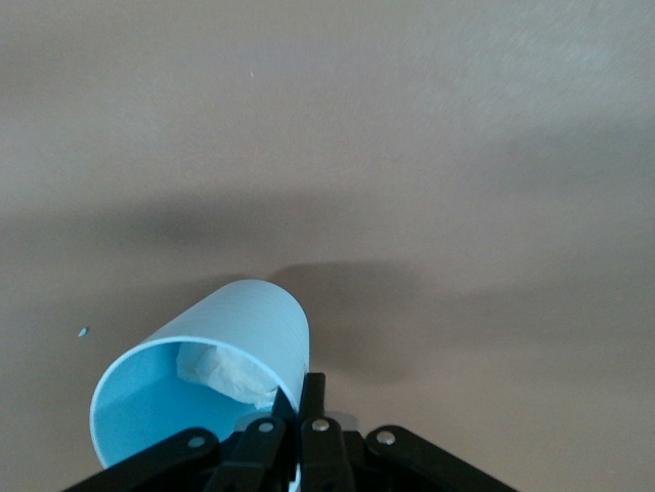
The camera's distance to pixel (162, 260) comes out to 23.4 cm.
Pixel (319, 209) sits 21.7 cm from the camera.
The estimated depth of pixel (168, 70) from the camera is 20.6 cm.
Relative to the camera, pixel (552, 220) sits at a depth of 20.7 cm.
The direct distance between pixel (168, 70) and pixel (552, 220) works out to 21.6 cm.
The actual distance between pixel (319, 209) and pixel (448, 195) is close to 6.9 cm.
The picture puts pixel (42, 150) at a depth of 22.3 cm.
